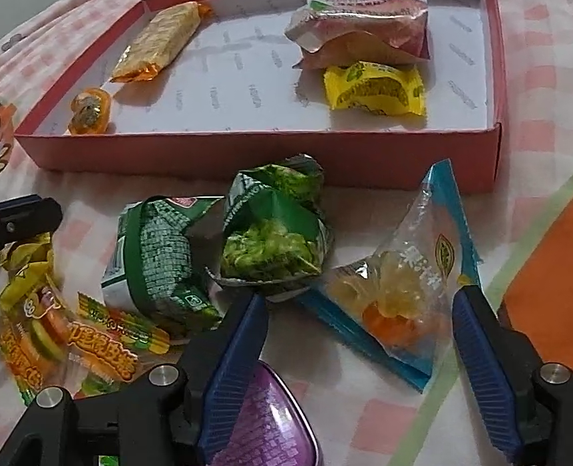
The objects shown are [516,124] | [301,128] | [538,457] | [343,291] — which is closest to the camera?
[538,457]

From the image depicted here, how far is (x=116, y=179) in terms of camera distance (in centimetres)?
21.2

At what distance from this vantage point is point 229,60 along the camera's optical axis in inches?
9.61

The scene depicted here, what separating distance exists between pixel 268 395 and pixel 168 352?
0.041 metres

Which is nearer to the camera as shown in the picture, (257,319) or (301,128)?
(257,319)

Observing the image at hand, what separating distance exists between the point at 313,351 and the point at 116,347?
0.069 m

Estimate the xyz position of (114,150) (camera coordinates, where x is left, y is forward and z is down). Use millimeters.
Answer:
(86, 188, -38)

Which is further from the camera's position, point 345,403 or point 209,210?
point 209,210

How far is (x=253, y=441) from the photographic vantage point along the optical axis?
10.6 centimetres

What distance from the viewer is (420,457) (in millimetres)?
100

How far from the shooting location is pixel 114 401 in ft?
0.258

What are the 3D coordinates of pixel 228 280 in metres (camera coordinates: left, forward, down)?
(0.018, 0.128, 0.015)

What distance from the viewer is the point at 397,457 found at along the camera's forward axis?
103 millimetres

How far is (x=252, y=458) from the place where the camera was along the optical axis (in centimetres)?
10.3

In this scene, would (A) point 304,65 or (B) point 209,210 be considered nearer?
(B) point 209,210

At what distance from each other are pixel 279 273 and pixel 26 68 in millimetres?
451

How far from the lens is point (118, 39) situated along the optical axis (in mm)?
294

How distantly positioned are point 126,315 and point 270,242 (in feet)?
0.210

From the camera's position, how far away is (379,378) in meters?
0.118

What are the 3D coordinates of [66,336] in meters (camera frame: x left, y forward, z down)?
(0.096, 0.154, 0.045)

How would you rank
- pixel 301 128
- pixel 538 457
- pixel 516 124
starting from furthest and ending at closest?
pixel 301 128 → pixel 516 124 → pixel 538 457

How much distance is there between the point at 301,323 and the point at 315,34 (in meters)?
0.132

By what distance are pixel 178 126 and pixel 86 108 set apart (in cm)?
7.4
